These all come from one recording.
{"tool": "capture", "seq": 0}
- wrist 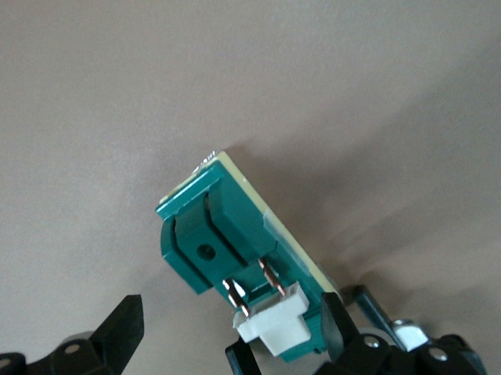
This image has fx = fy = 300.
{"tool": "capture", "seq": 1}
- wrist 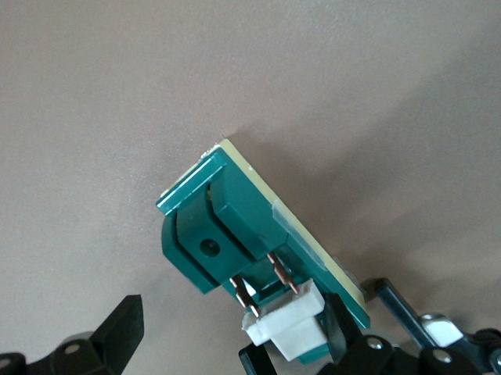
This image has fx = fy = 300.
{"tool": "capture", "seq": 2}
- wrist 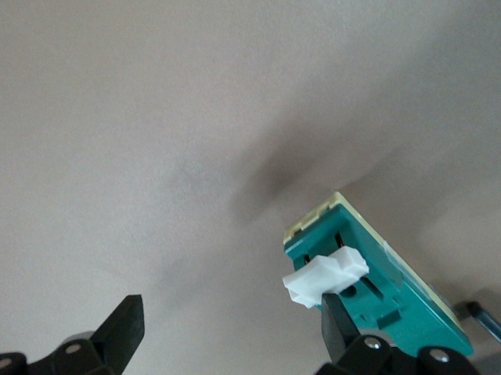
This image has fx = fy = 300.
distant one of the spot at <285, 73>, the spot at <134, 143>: the spot at <134, 143>
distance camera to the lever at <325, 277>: 14.3 cm
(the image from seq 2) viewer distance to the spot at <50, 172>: 21.5 cm
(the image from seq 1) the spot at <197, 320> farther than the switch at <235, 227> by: 8.0 cm
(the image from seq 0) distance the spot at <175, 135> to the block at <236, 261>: 8.0 cm
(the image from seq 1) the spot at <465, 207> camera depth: 14.9 cm
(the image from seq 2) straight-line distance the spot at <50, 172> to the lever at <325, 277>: 20.1 cm
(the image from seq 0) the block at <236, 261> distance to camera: 13.6 cm
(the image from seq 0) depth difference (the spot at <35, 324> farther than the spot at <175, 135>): 6.5 cm
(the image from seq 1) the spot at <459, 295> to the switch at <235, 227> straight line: 13.7 cm
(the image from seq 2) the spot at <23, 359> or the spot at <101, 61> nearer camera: the spot at <23, 359>
